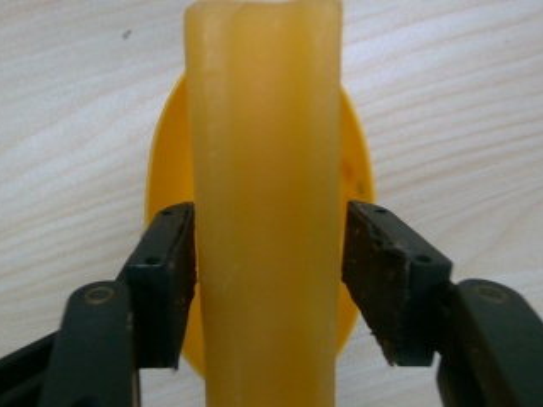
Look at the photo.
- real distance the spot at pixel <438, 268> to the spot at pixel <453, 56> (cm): 16
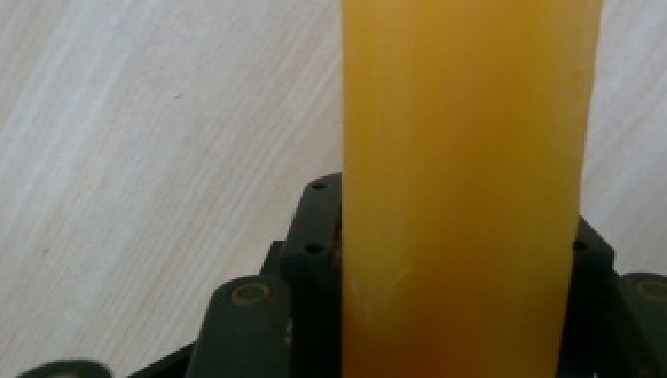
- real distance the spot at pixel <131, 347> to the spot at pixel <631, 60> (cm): 19
